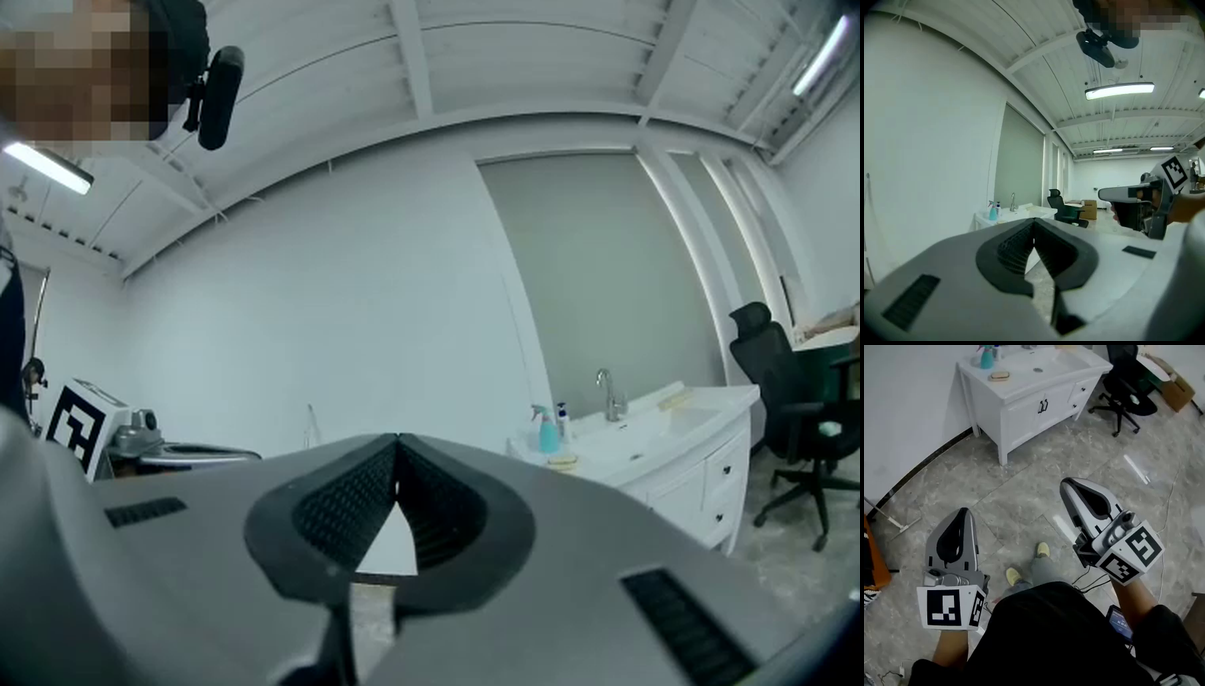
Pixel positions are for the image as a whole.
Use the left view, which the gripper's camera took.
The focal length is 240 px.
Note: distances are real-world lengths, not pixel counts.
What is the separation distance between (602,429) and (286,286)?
178.2cm

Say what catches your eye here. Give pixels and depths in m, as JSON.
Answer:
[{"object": "soap", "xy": [561, 462], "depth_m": 0.726}, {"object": "teal bottle", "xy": [545, 432], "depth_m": 0.917}]

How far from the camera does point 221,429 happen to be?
3.882ft

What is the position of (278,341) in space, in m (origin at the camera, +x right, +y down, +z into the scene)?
(-0.866, -0.001, 1.213)

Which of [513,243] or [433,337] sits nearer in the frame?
[433,337]

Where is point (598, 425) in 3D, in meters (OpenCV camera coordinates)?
(0.757, 0.382, 0.962)

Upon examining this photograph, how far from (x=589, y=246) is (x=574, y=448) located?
1.185 metres

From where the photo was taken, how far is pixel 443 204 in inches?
48.15

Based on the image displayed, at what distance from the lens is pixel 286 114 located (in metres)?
0.947

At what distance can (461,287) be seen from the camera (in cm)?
115.9

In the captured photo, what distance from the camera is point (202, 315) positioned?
4.261 feet

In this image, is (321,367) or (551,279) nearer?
(321,367)

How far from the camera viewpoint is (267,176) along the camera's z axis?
3.905ft

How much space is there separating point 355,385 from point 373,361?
0.488ft

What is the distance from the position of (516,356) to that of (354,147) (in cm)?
158.3

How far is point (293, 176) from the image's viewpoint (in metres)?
1.363

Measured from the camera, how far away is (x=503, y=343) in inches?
43.84
